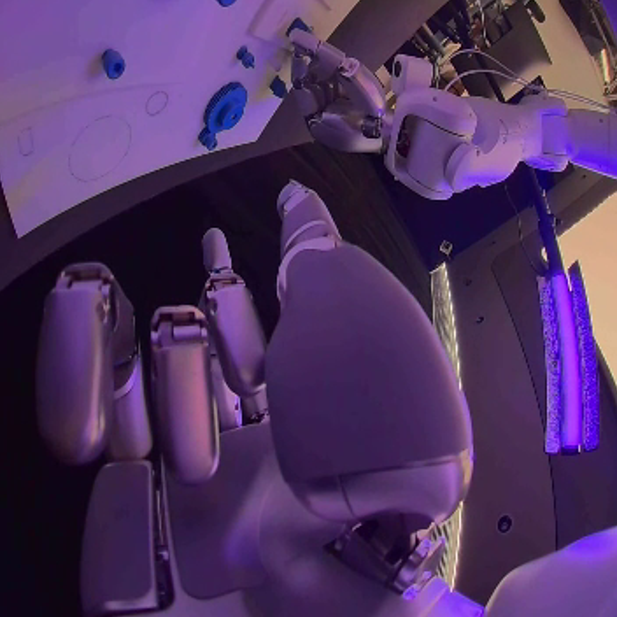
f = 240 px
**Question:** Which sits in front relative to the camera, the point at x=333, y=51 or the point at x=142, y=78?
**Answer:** point at x=142, y=78

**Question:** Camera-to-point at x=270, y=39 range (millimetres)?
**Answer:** 184

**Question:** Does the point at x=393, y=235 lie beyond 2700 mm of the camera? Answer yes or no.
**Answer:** no

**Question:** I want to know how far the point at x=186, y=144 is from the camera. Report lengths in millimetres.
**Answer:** 238

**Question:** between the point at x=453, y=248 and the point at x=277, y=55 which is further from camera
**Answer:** point at x=453, y=248

